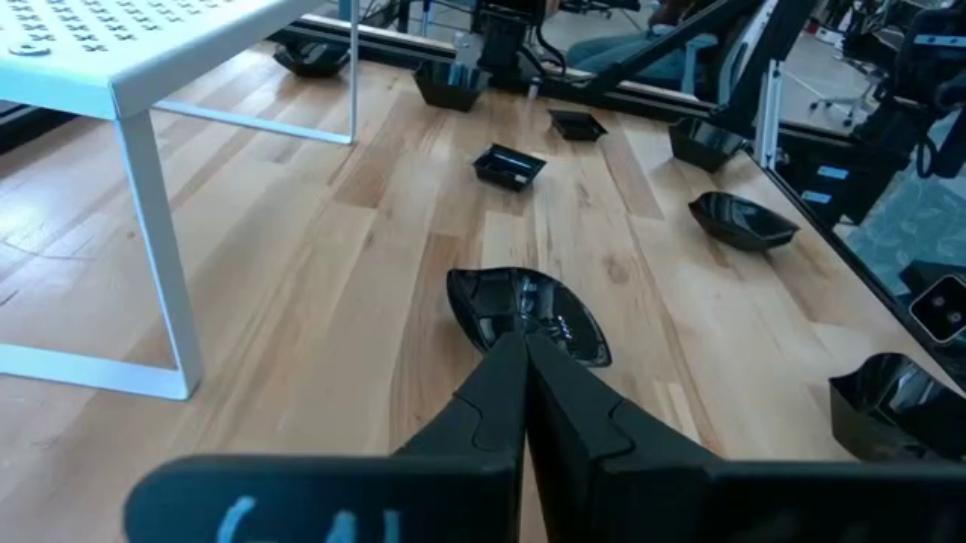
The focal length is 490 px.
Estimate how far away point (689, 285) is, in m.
0.395
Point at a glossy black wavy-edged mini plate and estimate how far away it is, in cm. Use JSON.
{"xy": [897, 409], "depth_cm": 29.0}
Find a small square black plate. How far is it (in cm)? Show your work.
Pixel: (507, 168)
Endpoints: (479, 158), (535, 177)
Size in pixels = √((535 - 479)² + (177 - 158)²) = 59 px
Physical size ≈ 5.7 cm
Distance = focal length · physical size / size in pixels = 490 · 5.7 / 59 = 47.3 cm
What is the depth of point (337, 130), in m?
0.495
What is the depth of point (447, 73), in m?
0.620
